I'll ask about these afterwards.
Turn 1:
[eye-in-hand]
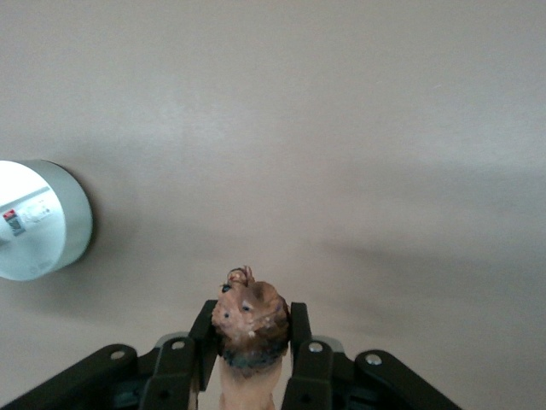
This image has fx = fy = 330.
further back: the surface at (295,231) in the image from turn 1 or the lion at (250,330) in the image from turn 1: the surface at (295,231) in the image from turn 1
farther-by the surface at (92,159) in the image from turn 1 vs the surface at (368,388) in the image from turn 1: 22.4 centimeters
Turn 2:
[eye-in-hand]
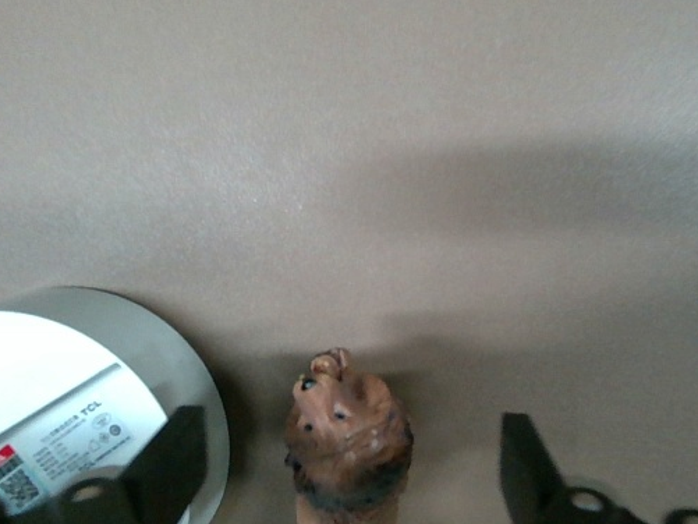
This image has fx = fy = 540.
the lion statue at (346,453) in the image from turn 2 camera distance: 13.0 centimeters
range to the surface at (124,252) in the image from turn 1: 33.9 centimeters
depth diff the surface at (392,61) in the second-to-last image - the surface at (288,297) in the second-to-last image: -4.7 centimeters
